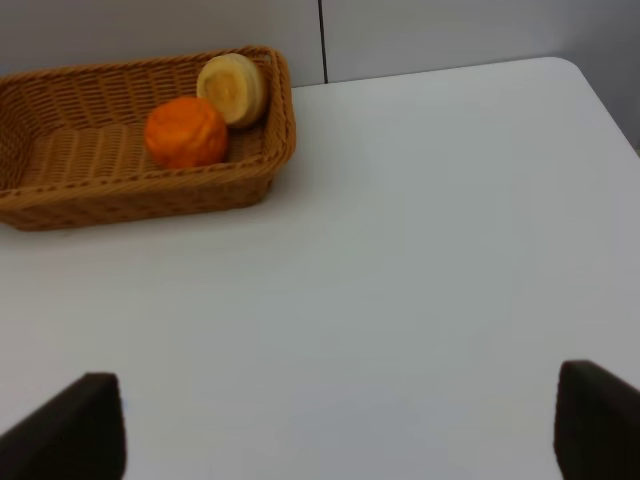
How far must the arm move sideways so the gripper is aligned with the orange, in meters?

0.119 metres left

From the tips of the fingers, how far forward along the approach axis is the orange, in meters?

about 0.428 metres

